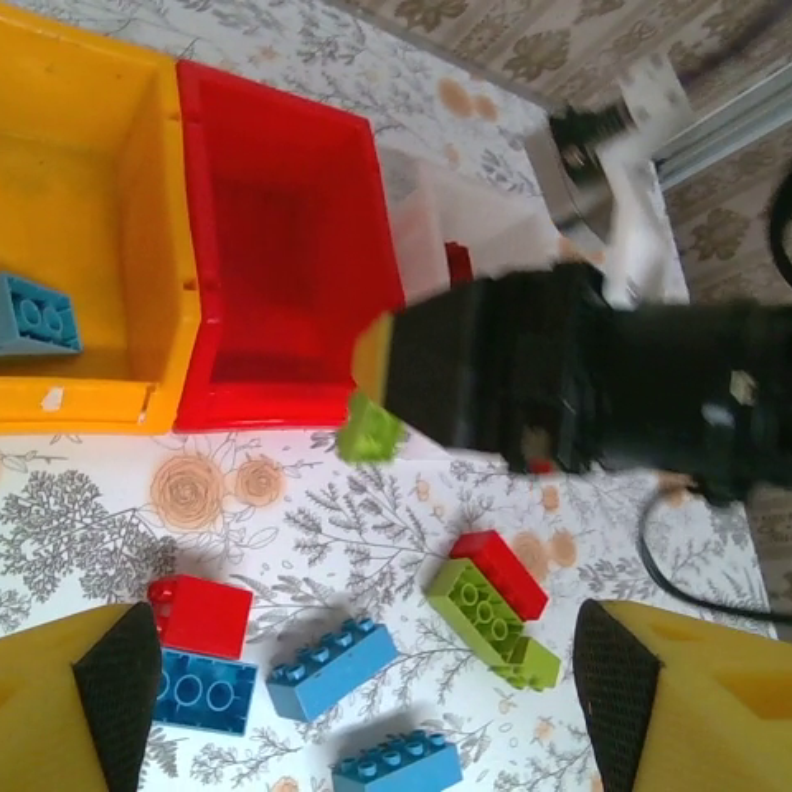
[request] From the camera's view, to reach the blue brick at (345, 659), which way must the orange bin at (27, 132) travel horizontally?
[reply] right
[request] To reach the orange bin at (27, 132), does the green brick at (464, 598) need to go left or right, judging by the image?
[reply] left
[request] is the orange bin at (27, 132) down or up from the green brick at (464, 598) in the photo? one word answer
[reply] up
